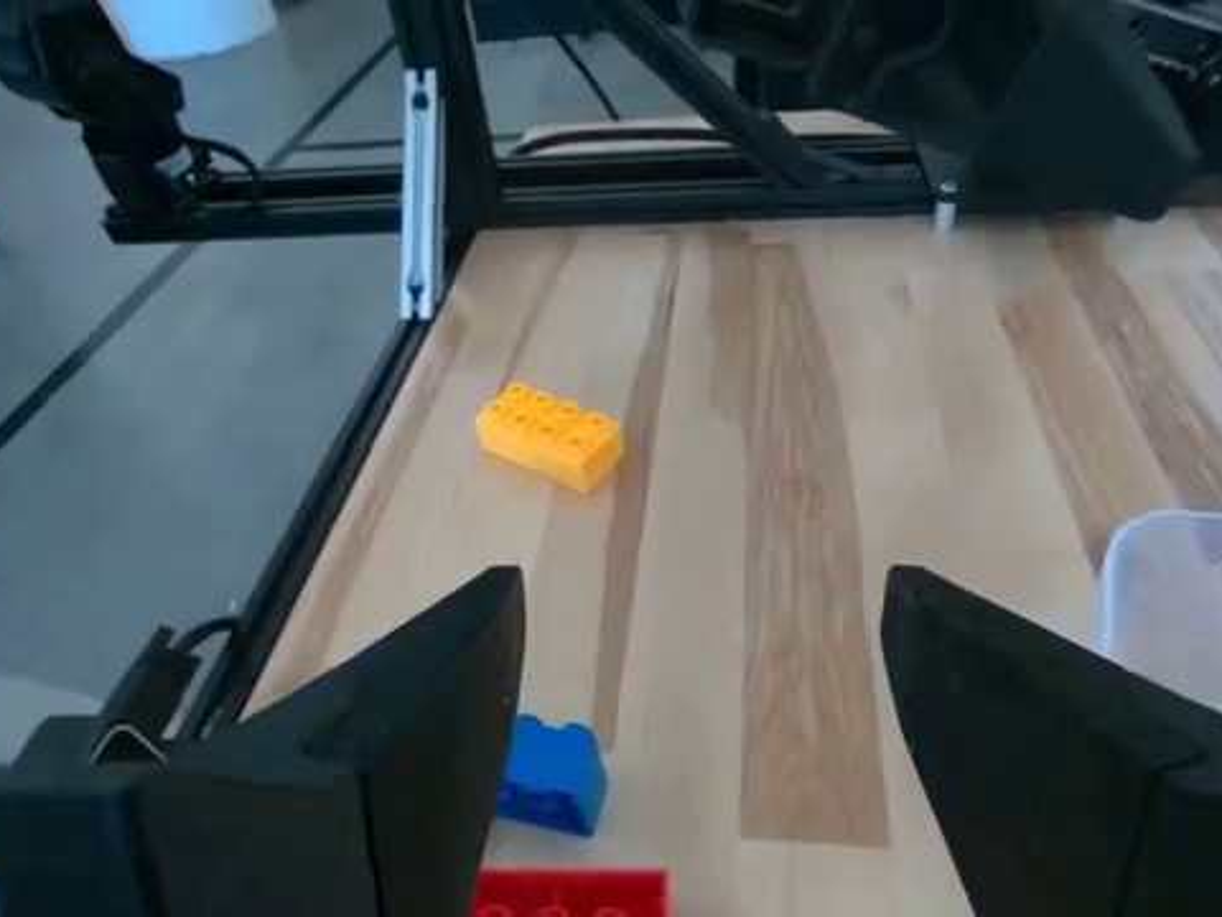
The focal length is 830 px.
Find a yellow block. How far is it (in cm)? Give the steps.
Location: (553, 436)
Opposite edges: (486, 407), (614, 464)
Apparent size = sqrt((614 - 486)^2 + (464 - 407)^2) = 140 px
Real size ≈ 6.8 cm
Depth = focal length * real size / apparent size = 830 * 6.8 / 140 = 40.3 cm
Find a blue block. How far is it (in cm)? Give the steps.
Location: (553, 790)
Opposite edges: (544, 827), (568, 725)
Apparent size = sqrt((568 - 544)^2 + (827 - 725)^2) = 105 px
Real size ≈ 3.4 cm
Depth = focal length * real size / apparent size = 830 * 3.4 / 105 = 26.9 cm
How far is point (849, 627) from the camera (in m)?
0.31
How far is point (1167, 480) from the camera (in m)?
0.35
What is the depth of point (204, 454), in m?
1.77
